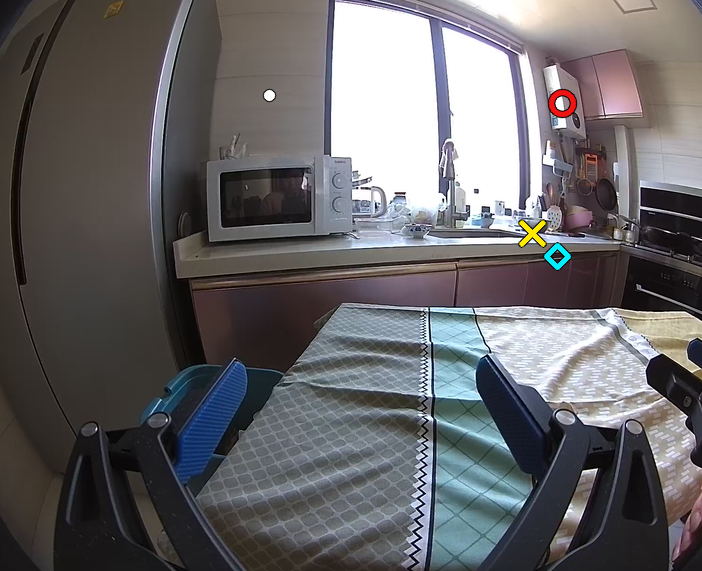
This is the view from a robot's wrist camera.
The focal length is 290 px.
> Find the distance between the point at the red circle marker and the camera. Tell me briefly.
49.4 inches, roughly.
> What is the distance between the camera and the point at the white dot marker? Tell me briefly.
Maybe 39.4 inches.
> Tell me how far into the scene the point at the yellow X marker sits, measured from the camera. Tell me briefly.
About 49.6 inches from the camera.
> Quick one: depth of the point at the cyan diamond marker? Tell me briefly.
Looks like 37.5 inches.
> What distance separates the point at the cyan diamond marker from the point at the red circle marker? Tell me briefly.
52.3 inches
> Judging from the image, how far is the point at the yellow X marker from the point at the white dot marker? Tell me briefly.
They're about 56.6 inches apart.
